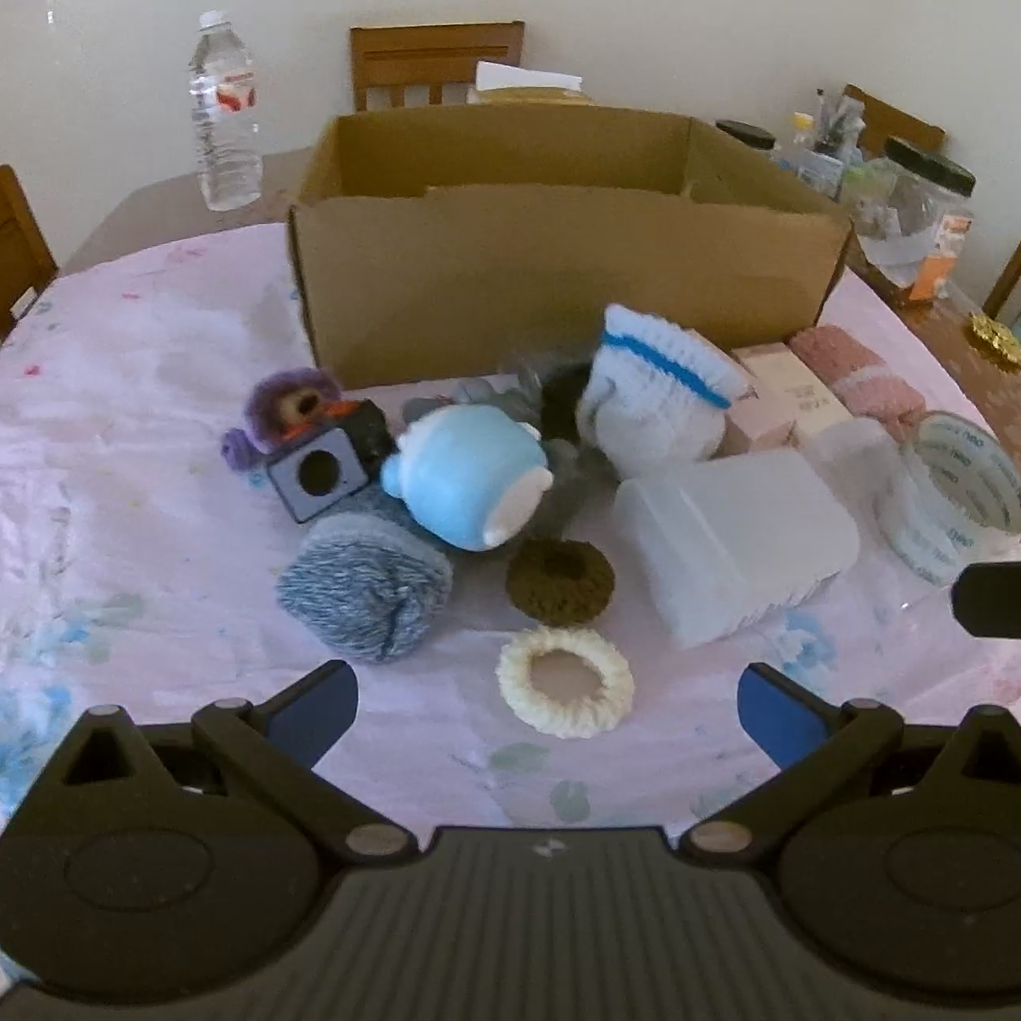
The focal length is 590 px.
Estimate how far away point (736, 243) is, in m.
0.258
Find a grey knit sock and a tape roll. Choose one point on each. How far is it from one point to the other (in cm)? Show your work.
Grey knit sock: at (369, 580), depth ~ 17.3 cm
Tape roll: at (954, 505), depth ~ 21.7 cm
Difference across the image ~ 23.9 cm
Depth difference = 21.7 - 17.3 = 4.4 cm
Total distance = sqrt(difference across the image**2 + depth difference**2) = sqrt(23.9**2 + 4.4**2) = 24.3 cm
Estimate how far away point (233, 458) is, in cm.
24.0
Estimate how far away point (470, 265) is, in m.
0.245
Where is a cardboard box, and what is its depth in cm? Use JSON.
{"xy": [457, 239], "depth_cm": 23.2}
